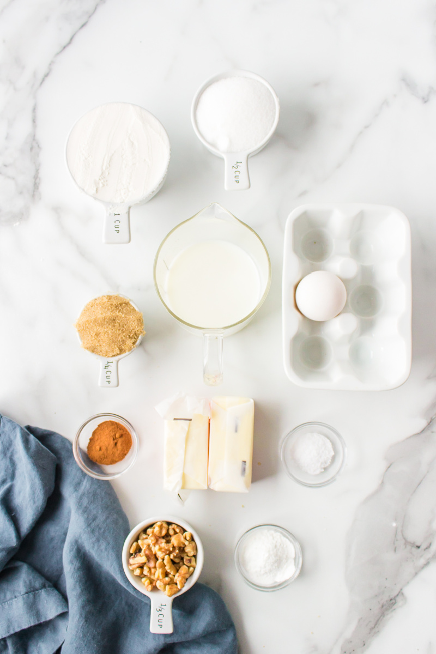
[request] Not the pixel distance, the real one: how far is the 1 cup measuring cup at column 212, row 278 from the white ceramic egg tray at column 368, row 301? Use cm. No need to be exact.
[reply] 13 cm
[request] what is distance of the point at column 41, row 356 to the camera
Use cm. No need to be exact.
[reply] 52 cm
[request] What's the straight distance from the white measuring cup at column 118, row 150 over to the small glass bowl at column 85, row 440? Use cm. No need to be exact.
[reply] 25 cm
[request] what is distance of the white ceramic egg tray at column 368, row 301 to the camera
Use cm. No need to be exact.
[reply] 48 cm
